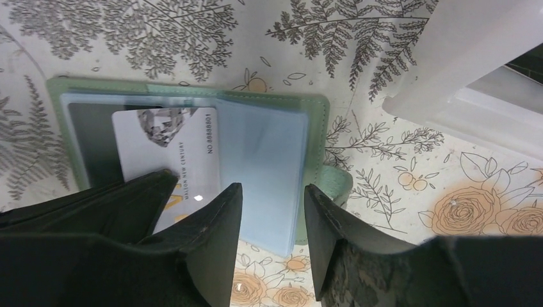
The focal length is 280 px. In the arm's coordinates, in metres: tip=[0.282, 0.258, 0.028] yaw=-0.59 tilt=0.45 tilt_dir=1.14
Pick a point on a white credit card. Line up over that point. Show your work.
White credit card: pixel (164, 137)
Where the gripper would land: (274, 180)
Error right in the picture ≈ -0.061 m
Error up in the picture ≈ 0.025 m
Picture right, in the arm's axes = (cos(yaw), sin(yaw)) = (cos(-0.59), sin(-0.59)) = (0.831, -0.556)
Picture up, in the arm's axes = (-sin(yaw), cos(yaw)) = (0.556, 0.831)
Move = error right · picture right + error up · picture up = -0.061 · (0.831, -0.556) + 0.025 · (0.556, 0.831) = (-0.037, 0.055) m
Goal = tip + move = (0.282, 0.258) + (-0.037, 0.055) = (0.245, 0.313) m
Length of the move = √((-0.037)² + 0.055²) = 0.066 m
Lined up to begin with (within 0.02 m)? 0.066 ≥ 0.02, so no
